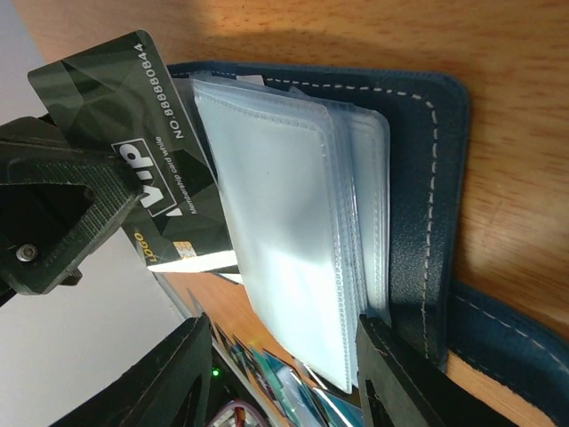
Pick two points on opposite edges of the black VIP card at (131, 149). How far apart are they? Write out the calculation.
True size ~ 7.7 cm
Opposite edges: (87, 51), (181, 258)
Size in the image = sqrt((181 - 87)**2 + (258 - 51)**2) = 227 px
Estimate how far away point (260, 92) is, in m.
0.077
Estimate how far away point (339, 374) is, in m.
0.110
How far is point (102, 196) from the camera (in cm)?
12.0
